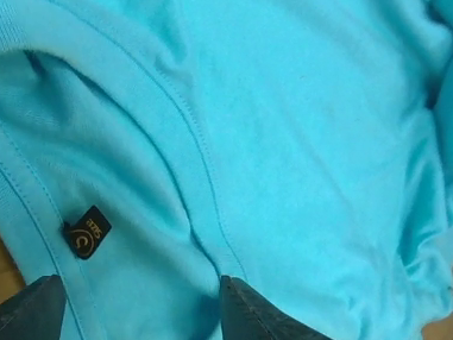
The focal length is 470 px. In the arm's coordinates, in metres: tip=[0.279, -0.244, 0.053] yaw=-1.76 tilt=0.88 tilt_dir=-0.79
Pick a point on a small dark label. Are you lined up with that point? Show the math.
Small dark label: at (86, 234)
Going straight down, the gripper lands at: (88, 261)
Error right in the picture ~ -0.003 m
Error up in the picture ~ 0.011 m
Picture right, in the arm's axes = (cos(yaw), sin(yaw)) = (cos(-1.76), sin(-1.76)) = (-0.188, -0.982)
Picture up, in the arm's axes = (-sin(yaw), cos(yaw)) = (0.982, -0.188)
Move = error right * picture right + error up * picture up = -0.003 * (-0.188, -0.982) + 0.011 * (0.982, -0.188) = (0.011, 0.001) m
Target = tip + move = (0.279, -0.244) + (0.011, 0.001) = (0.290, -0.243) m
Length of the move = sqrt(0.011**2 + 0.001**2) = 0.011 m
Lined up (within 0.02 m)? 0.011 < 0.02, so yes
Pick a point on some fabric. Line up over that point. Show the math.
Fabric: at (278, 115)
Going straight down, the gripper lands at: (88, 261)
Error right in the picture ~ 0.101 m
Error up in the picture ~ 0.057 m
Picture right, in the arm's axes = (cos(yaw), sin(yaw)) = (cos(-1.76), sin(-1.76)) = (-0.188, -0.982)
Picture up, in the arm's axes = (-sin(yaw), cos(yaw)) = (0.982, -0.188)
Move = error right * picture right + error up * picture up = 0.101 * (-0.188, -0.982) + 0.057 * (0.982, -0.188) = (0.037, -0.110) m
Target = tip + move = (0.279, -0.244) + (0.037, -0.110) = (0.316, -0.354) m
Length of the move = sqrt(0.037**2 + (-0.110)**2) = 0.116 m
Lined up already (within 0.02 m)? 0.116 >= 0.02, so no
